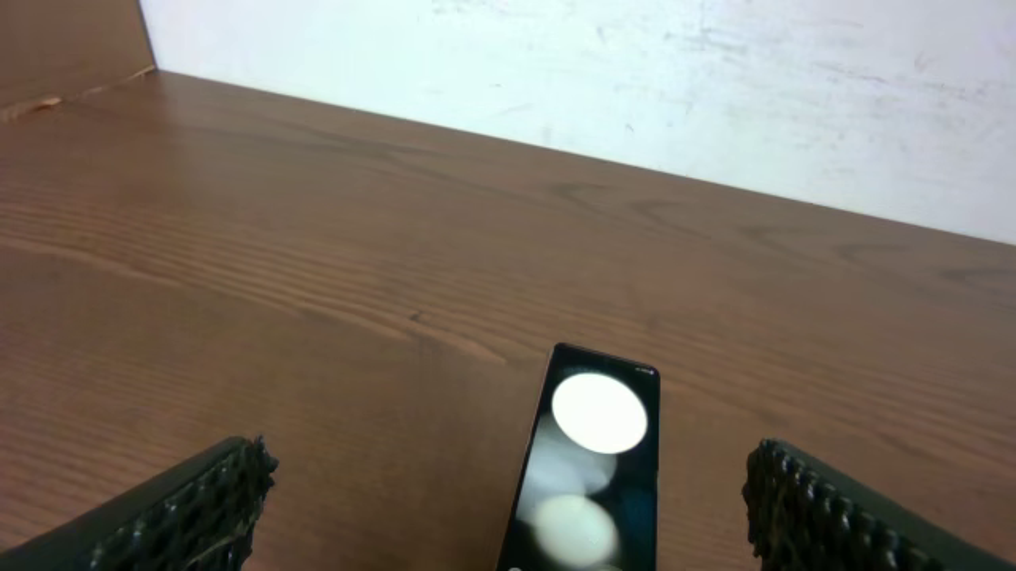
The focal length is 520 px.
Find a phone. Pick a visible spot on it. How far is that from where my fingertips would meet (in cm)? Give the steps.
Where the fingertips would meet: pixel (506, 468), depth ≈ 9.5 cm
Phone: pixel (583, 506), depth ≈ 24.9 cm
Forward = object depth - fingertip depth = 24.9 - 9.5 = 15.4 cm
Right of the fingertips ≈ 3.6 cm
Down from the fingertips ≈ 7.3 cm
Distance = sqrt(forward^2 + right^2 + down^2) = sqrt(15.4^2 + 3.6^2 + 7.3^2) = 17.4 cm
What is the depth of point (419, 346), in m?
0.33
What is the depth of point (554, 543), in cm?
23.3
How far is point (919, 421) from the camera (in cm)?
33.3
